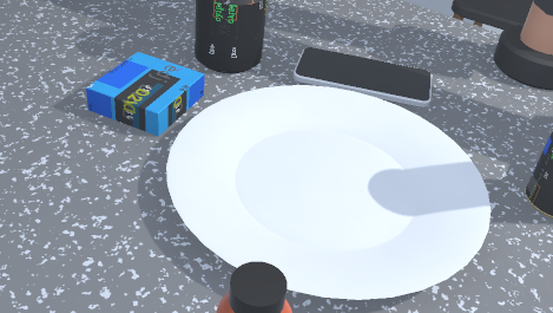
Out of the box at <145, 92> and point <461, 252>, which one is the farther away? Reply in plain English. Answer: The box at <145, 92> sits farther back.
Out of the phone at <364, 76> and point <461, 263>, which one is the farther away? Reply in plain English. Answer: The phone at <364, 76> sits farther back.
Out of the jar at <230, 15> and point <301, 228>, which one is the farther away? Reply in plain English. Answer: The jar at <230, 15> sits farther back.
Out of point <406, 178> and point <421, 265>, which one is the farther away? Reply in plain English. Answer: Point <406, 178> sits farther back.
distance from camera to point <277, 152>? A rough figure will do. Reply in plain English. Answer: Depth: 54 cm.
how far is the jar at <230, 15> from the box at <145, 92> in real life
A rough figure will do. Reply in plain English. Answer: Close to 12 cm.
